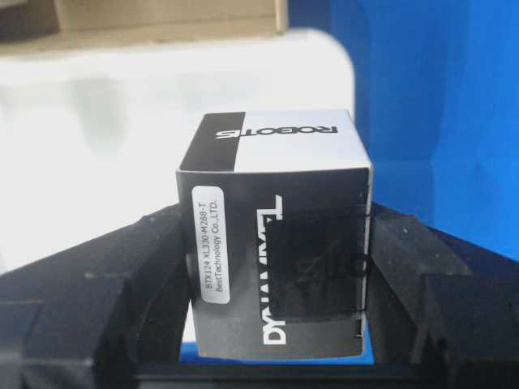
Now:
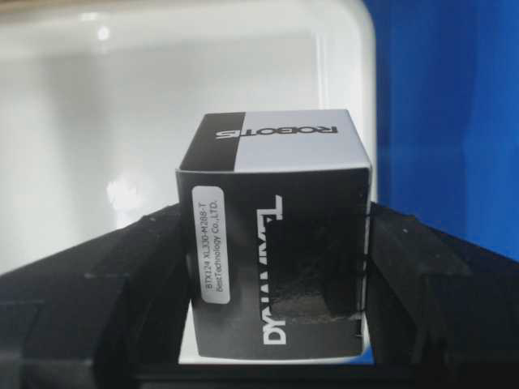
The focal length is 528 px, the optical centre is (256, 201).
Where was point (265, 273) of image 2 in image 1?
moved
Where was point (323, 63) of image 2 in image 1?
[309, 87]
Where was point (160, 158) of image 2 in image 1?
[170, 162]
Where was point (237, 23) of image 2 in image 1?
[237, 54]
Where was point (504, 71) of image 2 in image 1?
[463, 96]
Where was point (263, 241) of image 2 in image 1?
moved
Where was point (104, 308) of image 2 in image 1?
on the gripper
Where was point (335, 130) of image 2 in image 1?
moved
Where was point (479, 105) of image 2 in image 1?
[441, 124]
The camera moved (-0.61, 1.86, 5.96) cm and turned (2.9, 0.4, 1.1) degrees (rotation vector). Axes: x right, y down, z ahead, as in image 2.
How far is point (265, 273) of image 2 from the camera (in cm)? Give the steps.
Match in image 1: it moved, so can't triangulate
Depth ≈ 13.4 cm
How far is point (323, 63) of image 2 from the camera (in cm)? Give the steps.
Match in image 1: (309, 87)
Lens distortion: small
Corrected for the turn = (309, 87) rotated by (-2.9, -0.4, -1.1) degrees = (303, 114)
Disparity in y = 114 − 63 = 51 px
Pixels from centre = 114 − 201 = -87 px
Depth = (focal length × move down − pixels from centre × move ahead) ÷ disparity = (528 × 1.86 − (-87) × 5.96) ÷ 51 = (982.08 − (-518.52)) ÷ 51 = 1500.6 ÷ 51 = 29.4 cm
